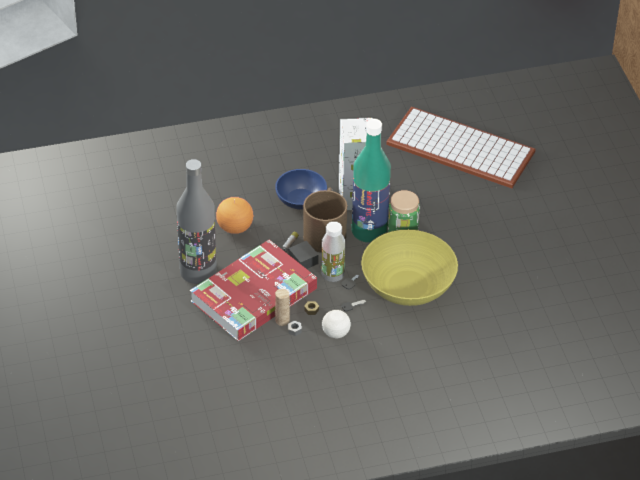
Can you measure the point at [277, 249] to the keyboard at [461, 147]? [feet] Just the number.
1.7
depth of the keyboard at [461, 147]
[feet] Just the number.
14.2
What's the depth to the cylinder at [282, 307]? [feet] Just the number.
12.9
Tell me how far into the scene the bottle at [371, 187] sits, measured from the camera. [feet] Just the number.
13.2
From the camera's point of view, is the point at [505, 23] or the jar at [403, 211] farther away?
point at [505, 23]
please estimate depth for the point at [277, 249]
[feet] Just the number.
13.4
